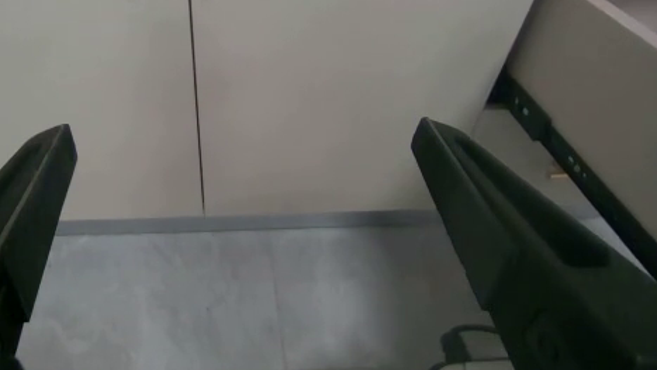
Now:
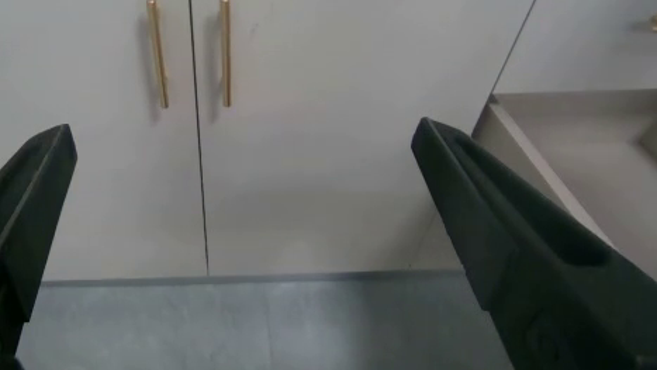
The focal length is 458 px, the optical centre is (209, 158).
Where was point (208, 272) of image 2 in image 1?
[205, 212]
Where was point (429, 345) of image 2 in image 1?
[460, 296]
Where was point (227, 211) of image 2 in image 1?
[225, 125]
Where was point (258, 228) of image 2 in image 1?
[262, 150]
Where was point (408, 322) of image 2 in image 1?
[434, 272]
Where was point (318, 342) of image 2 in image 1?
[332, 293]
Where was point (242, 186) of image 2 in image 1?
[243, 89]
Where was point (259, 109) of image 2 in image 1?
out of view
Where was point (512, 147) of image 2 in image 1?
[581, 14]
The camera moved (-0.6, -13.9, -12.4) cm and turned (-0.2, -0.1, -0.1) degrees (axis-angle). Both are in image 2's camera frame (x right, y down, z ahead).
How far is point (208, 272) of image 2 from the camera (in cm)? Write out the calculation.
Same point in image 1: (205, 212)
Lens distortion: small
Corrected for the turn = (205, 212) rotated by (0.2, 0.1, 0.1) degrees = (206, 210)
Shift in y = 210 - 272 = -62 px
Pixels from centre = 210 - 158 = 52 px
Depth = (focal length * move down - pixels from centre * move ahead) / shift = (458 * (-13.9) - 52 * (-12.4)) / (-62) = (-6366.2 - (-644.8)) / (-62) = -5721.4 / (-62) = 92.3 cm
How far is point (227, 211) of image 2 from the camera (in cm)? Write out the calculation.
Same point in image 1: (225, 125)
Lens distortion: small
Corrected for the turn = (225, 125) rotated by (0.2, 0.1, 0.1) degrees = (226, 123)
Shift in y = 123 - 211 = -88 px
Pixels from centre = 123 - 158 = -35 px
Depth = (focal length * move down - pixels from centre * move ahead) / shift = (458 * (-13.9) - (-35) * (-12.4)) / (-88) = (-6366.2 - 434) / (-88) = -6800.2 / (-88) = 77.3 cm
